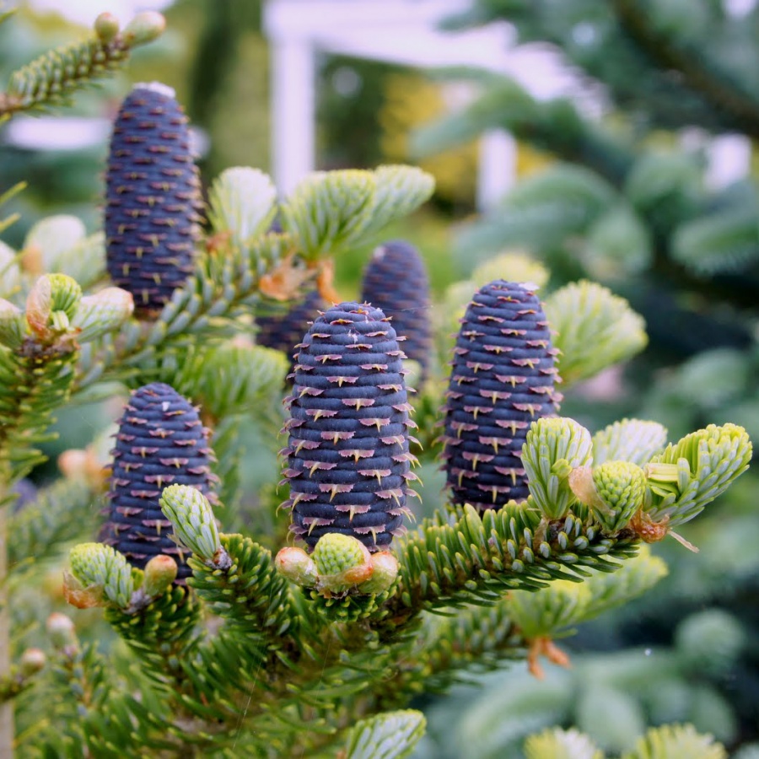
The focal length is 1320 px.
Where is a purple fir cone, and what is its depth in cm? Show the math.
Pixel: (348, 429)
Edges: (348, 534), (350, 303)
Span in the image = √((350 − 348)² + (534 − 303)²) = 231 px
Physical span ≈ 5.3 cm
Distance from the camera = focal length × physical span ÷ span in the image = 1320 × 5.3 ÷ 231 = 30.3 cm
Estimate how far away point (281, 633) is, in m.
0.333
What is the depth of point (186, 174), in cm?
39.5
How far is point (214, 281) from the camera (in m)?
0.392
